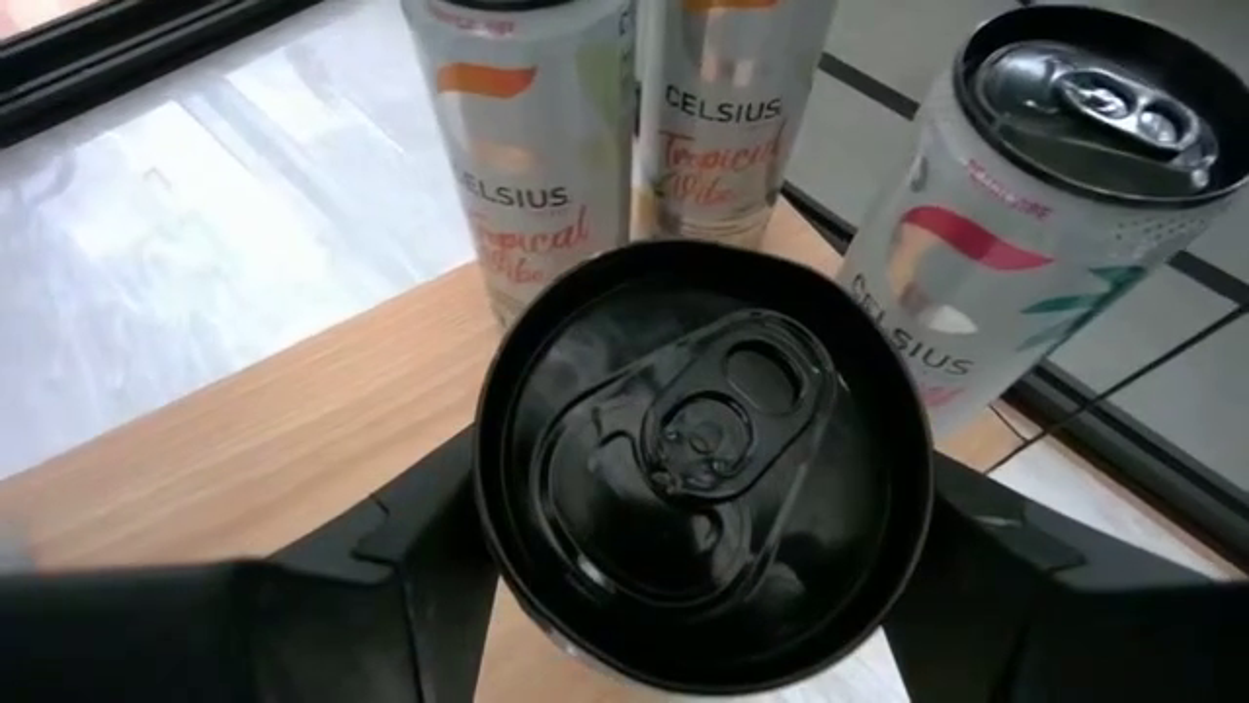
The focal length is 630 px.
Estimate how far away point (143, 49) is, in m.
0.407
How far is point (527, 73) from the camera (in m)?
0.148
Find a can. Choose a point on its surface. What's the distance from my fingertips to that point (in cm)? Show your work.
Where the fingertips would meet: at (684, 458), depth: about 10.9 cm
Can: at (1078, 166), depth: about 11.9 cm
Forward = object depth - fingertip depth = 11.9 - 10.9 = 1.0 cm
Right of the fingertips: about 7.6 cm
Down from the fingertips: about -5.4 cm
Straight-line distance = sqrt(forward^2 + right^2 + down^2) = sqrt(1.0^2 + 7.6^2 + (-5.4)^2) = 9.4 cm
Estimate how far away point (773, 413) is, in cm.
8.5
